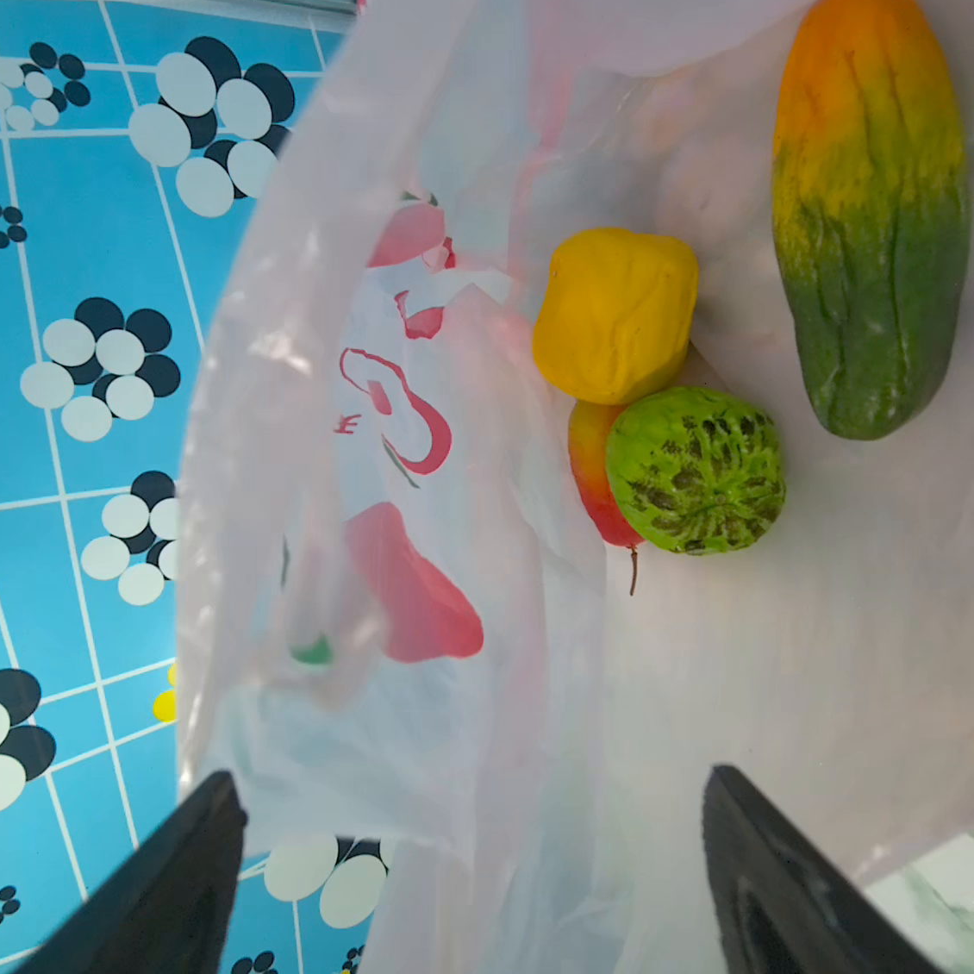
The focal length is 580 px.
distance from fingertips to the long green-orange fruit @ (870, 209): 0.20 metres
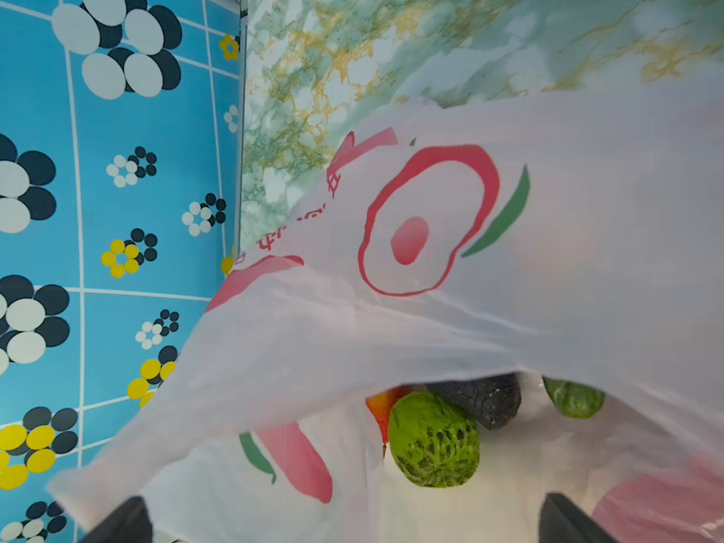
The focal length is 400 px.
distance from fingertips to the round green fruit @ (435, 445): 0.20 metres
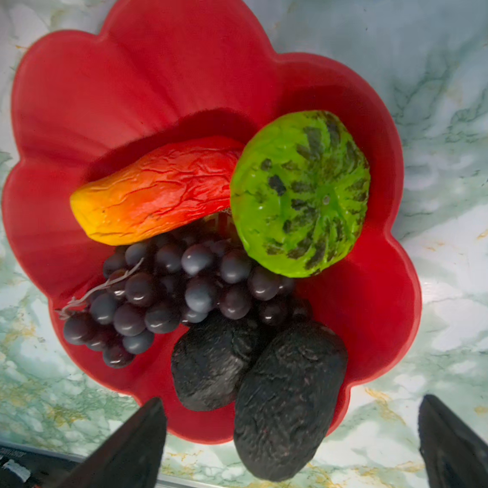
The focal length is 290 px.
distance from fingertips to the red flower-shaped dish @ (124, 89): 0.17 metres
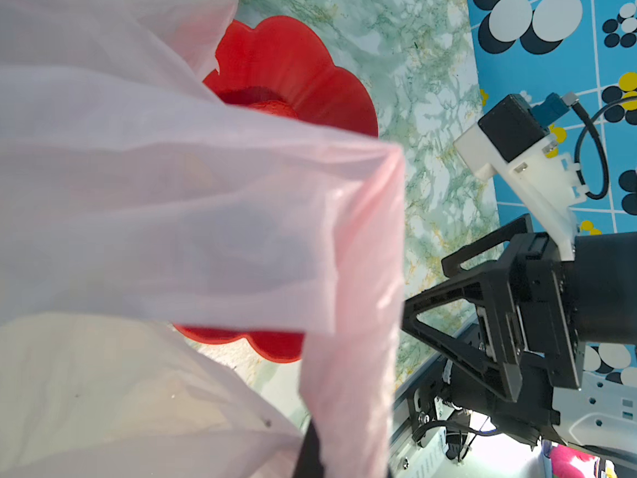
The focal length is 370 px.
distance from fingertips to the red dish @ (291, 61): 0.28 metres
